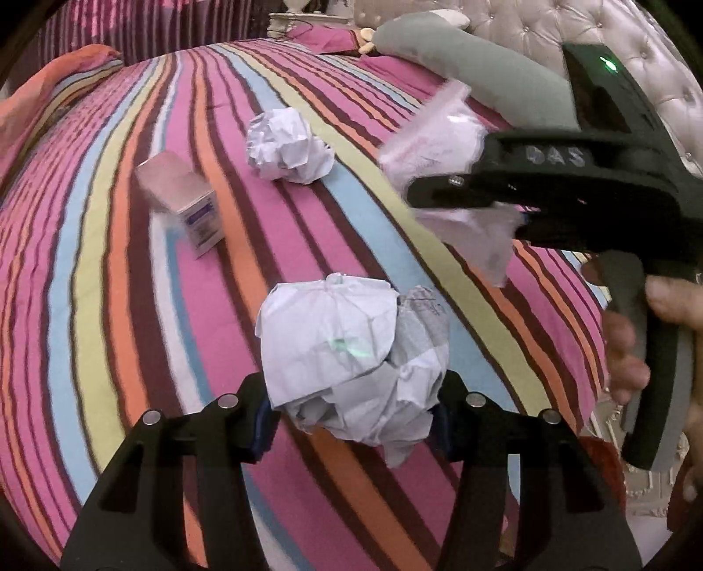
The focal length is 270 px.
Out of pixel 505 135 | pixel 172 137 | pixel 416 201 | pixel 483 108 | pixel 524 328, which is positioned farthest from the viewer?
pixel 483 108

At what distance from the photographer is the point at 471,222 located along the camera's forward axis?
0.126 metres

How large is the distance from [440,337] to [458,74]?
52.3 centimetres

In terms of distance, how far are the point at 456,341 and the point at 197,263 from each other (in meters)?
0.186

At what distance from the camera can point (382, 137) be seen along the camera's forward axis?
312 mm

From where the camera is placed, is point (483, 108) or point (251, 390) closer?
point (251, 390)

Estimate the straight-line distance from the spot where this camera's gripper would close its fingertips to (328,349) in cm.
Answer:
5.9

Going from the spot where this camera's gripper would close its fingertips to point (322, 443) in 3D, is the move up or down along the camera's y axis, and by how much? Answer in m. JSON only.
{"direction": "down", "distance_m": 0.048}

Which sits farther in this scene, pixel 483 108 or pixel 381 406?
pixel 483 108

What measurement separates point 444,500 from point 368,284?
138mm

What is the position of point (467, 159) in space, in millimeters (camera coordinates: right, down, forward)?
(58, -63, 116)

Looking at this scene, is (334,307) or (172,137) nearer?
(334,307)

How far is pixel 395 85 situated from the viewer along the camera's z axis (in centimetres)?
49.7

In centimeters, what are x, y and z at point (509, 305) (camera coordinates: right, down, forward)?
(13.5, 1.7, 20.2)

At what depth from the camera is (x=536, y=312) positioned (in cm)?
20.7

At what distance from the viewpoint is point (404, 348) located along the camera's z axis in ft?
0.261

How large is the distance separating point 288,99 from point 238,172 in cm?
21.1

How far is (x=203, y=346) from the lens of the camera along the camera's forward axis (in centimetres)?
13.8

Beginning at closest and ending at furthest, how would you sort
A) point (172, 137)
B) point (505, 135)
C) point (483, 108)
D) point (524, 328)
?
point (505, 135)
point (524, 328)
point (172, 137)
point (483, 108)

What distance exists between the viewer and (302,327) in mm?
79

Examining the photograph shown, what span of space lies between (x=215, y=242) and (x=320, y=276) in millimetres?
80

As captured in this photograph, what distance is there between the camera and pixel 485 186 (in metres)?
0.093

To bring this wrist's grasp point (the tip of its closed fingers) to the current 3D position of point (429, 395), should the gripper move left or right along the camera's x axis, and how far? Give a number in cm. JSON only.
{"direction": "right", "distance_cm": 2.4}

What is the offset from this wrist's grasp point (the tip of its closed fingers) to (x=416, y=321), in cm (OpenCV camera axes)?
(2.1, -2.3, -4.6)

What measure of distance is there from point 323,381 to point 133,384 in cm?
13.1

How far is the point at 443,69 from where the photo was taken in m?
0.382

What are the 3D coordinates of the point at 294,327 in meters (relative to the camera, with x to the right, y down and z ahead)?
(-0.017, 0.013, 0.079)
